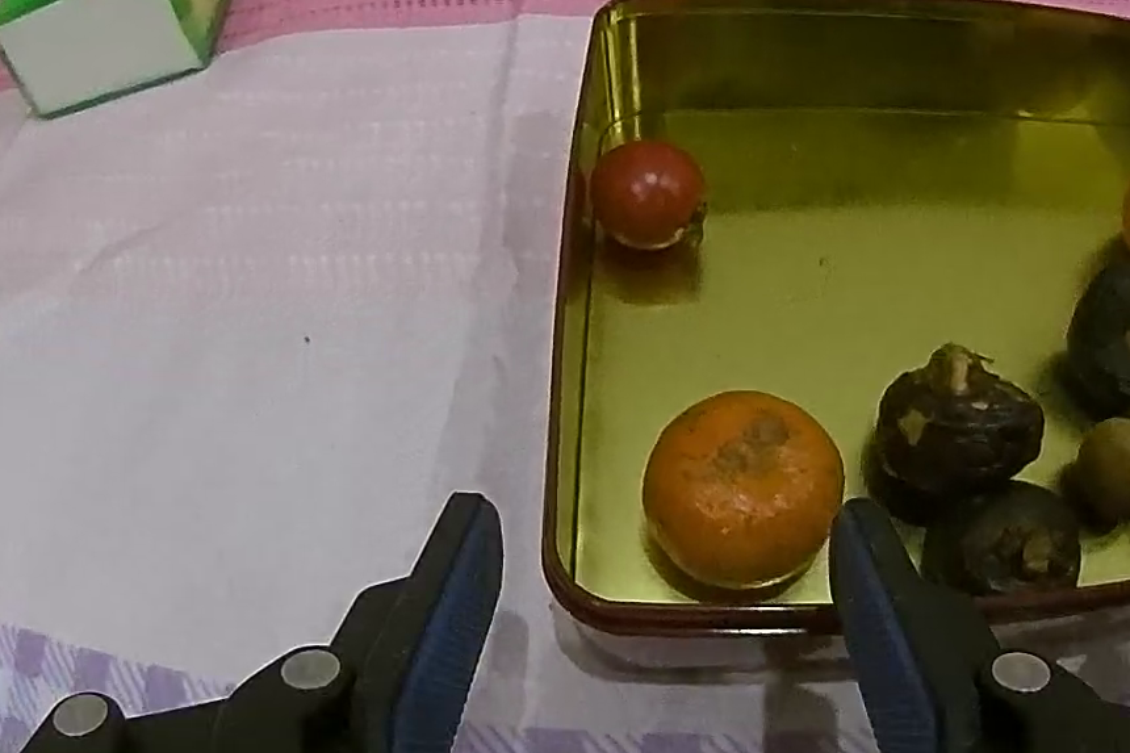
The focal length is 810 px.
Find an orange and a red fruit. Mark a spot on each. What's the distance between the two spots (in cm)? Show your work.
Orange: pixel (740, 479), depth ≈ 15.5 cm
Red fruit: pixel (645, 188), depth ≈ 21.0 cm
Difference across the image ≈ 6.7 cm
Depth difference = 21.0 - 15.5 = 5.5 cm
Distance = √(difference across the image² + depth difference²) = √(6.7² + 5.5²) = 8.7 cm
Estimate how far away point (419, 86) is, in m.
0.277
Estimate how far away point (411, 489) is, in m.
0.190
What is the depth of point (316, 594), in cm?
17.3
